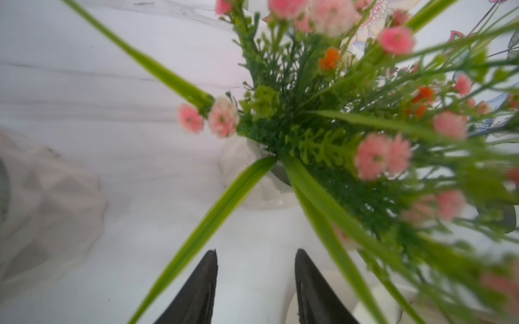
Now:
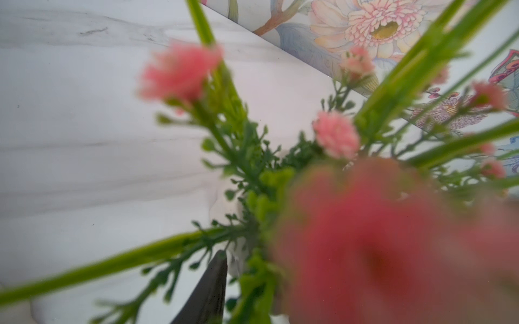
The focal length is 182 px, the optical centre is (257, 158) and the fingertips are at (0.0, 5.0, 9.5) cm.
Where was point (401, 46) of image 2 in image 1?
[373, 29]
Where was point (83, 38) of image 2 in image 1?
[137, 7]
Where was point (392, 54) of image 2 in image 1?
[367, 37]
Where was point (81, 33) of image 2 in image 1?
[136, 3]
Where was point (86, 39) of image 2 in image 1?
[139, 8]
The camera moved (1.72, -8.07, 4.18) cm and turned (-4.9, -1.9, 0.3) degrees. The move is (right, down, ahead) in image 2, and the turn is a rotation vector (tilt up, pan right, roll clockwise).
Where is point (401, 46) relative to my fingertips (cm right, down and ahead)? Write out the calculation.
In image 1: (373, 29)
Lens distortion: small, but non-square pixels can throw off triangulation
Estimated depth ≈ 19.6 cm
Right of the camera ≈ 15.5 cm
Down from the camera ≈ -11.3 cm
Offset = (right, down, depth) - fingertips = (15.5, -11.3, 19.6) - (0.0, 5.0, 9.5) = (15.5, -16.3, 10.1) cm
Between the fingers? no
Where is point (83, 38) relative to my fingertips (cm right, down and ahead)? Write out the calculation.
In image 1: (137, 7)
Lens distortion: small, but non-square pixels can throw off triangulation
Estimated depth ≈ 15.1 cm
Right of the camera ≈ -14.5 cm
Down from the camera ≈ -9.3 cm
Offset = (right, down, depth) - fingertips = (-14.5, -9.3, 15.1) - (0.0, 5.0, 9.5) = (-14.5, -14.3, 5.6) cm
Between the fingers? no
